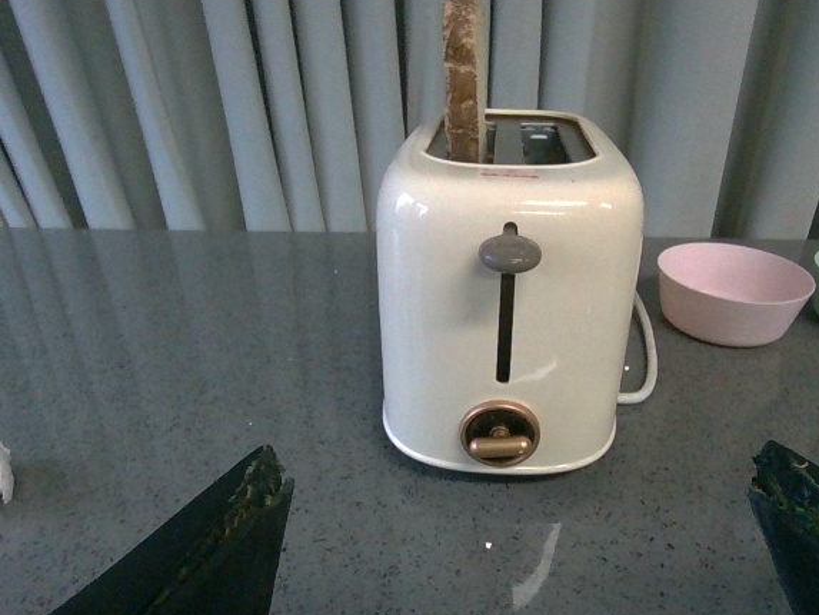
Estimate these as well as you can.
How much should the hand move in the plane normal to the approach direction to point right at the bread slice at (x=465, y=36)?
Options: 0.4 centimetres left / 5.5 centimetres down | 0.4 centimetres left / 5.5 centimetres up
0.4 centimetres left / 5.5 centimetres up
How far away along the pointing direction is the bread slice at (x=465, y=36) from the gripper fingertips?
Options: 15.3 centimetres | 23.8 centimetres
23.8 centimetres
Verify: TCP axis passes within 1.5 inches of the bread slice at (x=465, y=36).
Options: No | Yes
No
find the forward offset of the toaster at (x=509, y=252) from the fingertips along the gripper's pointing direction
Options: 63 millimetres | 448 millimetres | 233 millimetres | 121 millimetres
121 millimetres
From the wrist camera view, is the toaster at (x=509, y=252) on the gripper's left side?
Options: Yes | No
No
